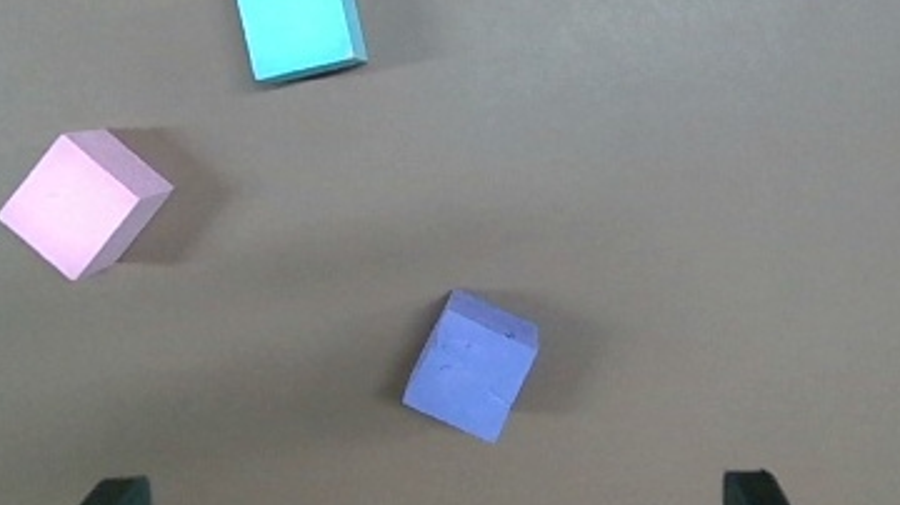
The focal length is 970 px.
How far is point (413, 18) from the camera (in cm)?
61.1
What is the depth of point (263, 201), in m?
0.617
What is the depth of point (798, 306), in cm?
61.7
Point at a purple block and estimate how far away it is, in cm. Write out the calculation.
Pixel: (471, 363)
Opposite edges: (427, 344), (521, 389)
Apparent size = √((521 - 427)² + (389 - 344)²) = 104 px
Real size ≈ 6.1 cm
Distance from the camera = focal length × real size / apparent size = 970 × 6.1 / 104 = 56.9 cm
